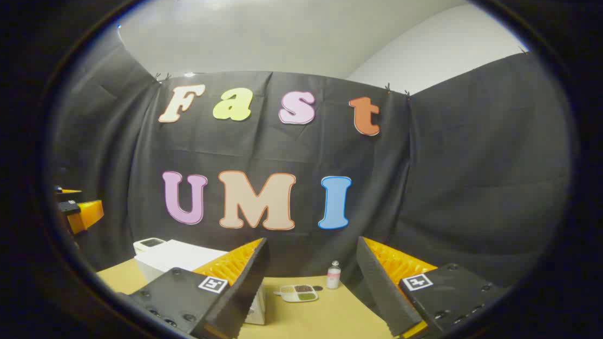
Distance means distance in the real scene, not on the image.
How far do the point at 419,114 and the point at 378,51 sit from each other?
54.67 inches

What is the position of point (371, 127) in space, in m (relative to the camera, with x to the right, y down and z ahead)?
(0.420, -0.289, 0.953)

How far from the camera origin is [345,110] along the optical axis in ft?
3.12

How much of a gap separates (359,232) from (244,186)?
0.68 m

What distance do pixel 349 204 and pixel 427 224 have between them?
46.6 cm

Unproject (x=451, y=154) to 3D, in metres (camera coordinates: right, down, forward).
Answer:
(0.754, -0.080, 0.630)

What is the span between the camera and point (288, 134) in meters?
0.88

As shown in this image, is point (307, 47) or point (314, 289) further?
point (307, 47)

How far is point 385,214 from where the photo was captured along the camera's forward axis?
92.0cm

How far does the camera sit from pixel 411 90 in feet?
3.33

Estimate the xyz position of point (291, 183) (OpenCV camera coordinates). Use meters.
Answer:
(-0.050, 0.079, 0.851)

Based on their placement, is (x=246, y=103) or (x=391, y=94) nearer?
(x=246, y=103)

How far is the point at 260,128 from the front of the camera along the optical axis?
857 mm

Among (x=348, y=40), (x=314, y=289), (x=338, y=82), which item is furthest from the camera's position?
(x=348, y=40)

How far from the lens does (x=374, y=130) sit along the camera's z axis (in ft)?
3.14

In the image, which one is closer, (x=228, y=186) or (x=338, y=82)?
(x=228, y=186)

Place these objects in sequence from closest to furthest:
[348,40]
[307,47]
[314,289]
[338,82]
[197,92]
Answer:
[314,289] → [197,92] → [338,82] → [348,40] → [307,47]

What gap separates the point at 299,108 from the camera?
900 mm

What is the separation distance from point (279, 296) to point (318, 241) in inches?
15.86

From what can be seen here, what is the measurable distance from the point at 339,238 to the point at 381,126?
2.650ft

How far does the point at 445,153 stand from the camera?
26.29 inches

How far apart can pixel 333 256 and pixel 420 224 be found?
0.53m

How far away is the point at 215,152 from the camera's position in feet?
2.64
